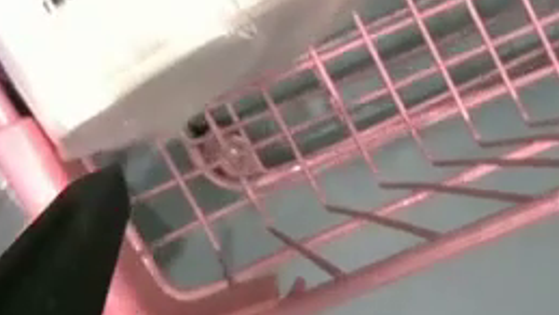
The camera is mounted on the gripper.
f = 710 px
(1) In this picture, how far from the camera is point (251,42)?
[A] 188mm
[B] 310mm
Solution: A
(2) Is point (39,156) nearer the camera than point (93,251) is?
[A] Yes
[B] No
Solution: B
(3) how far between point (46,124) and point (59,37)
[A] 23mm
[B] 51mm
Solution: A
